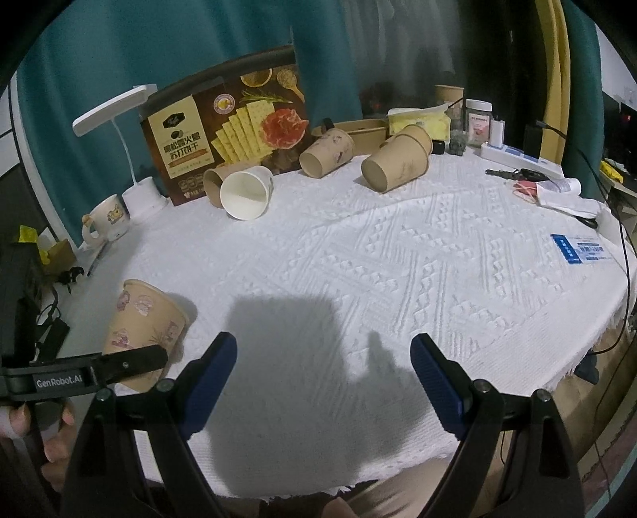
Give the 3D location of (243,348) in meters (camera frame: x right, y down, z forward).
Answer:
(-0.065, 0.068, 0.188)

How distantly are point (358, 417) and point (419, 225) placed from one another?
0.21 metres

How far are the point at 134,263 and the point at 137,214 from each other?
8.94 inches

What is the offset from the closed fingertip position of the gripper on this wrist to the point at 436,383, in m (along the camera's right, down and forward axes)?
(0.043, 0.009, -0.049)

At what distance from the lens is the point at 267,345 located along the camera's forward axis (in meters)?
0.19

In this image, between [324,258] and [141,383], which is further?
[324,258]

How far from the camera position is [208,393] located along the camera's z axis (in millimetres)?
77

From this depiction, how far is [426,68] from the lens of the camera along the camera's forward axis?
2.398ft

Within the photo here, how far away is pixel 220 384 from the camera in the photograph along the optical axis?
89 millimetres

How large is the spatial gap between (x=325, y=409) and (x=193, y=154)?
0.48m

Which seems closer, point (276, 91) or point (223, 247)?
point (223, 247)

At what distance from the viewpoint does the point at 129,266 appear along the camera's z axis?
31.9 centimetres

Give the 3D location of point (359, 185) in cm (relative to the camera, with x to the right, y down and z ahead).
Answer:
(5.8, -12.8, 36.4)

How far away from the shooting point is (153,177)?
0.51 m

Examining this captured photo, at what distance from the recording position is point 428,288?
0.20 metres

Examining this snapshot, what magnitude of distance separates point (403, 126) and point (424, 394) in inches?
17.92

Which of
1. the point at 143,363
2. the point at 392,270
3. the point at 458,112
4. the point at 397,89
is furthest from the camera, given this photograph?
the point at 397,89

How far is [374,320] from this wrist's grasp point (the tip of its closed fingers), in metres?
0.07

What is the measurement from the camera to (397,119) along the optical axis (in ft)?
1.30

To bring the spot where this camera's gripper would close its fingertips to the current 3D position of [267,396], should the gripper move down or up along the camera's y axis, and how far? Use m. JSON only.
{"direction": "down", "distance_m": 0.056}

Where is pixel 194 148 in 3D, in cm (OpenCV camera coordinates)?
(-25.1, -23.2, 39.1)

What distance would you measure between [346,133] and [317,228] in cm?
22.3

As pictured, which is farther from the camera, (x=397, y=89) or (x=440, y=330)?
(x=397, y=89)

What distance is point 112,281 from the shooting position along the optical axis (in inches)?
11.71

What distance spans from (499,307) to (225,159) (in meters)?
0.49

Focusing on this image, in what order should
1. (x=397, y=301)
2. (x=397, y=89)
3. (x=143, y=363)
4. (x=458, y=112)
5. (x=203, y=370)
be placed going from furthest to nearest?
(x=397, y=89)
(x=458, y=112)
(x=397, y=301)
(x=143, y=363)
(x=203, y=370)

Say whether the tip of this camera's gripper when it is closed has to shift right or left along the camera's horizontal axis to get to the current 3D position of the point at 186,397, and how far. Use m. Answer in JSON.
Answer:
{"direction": "left", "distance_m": 0.046}
